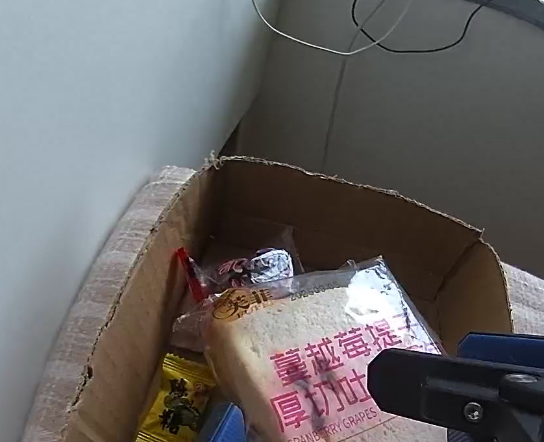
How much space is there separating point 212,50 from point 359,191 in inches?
9.11

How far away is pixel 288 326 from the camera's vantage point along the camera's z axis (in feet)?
0.492

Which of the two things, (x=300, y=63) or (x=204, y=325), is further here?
(x=300, y=63)

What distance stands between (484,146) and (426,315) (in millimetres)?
480

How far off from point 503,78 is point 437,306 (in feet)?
1.509

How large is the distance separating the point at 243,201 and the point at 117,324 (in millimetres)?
108

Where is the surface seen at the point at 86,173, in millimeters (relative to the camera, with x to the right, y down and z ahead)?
(-107, -31, 214)

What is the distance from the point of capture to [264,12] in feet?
1.553

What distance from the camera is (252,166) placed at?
0.215m

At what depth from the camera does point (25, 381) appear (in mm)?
172

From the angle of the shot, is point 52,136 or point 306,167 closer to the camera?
point 52,136

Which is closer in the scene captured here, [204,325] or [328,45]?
[204,325]

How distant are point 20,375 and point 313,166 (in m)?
0.596

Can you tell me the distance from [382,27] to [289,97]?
7.40 inches

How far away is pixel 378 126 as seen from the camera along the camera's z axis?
0.622 m

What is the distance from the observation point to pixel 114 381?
0.141 meters

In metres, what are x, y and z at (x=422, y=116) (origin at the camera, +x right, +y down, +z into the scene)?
(0.228, -0.174, 0.591)

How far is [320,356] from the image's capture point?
0.141 metres

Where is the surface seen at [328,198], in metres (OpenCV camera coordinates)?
(0.031, -0.013, 0.218)

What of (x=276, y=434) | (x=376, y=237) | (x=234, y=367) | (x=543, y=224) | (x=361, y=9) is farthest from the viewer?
(x=543, y=224)

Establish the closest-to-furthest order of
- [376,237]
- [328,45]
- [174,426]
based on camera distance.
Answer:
[174,426] < [376,237] < [328,45]

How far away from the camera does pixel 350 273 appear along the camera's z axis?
0.174 metres

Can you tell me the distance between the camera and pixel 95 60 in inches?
7.23
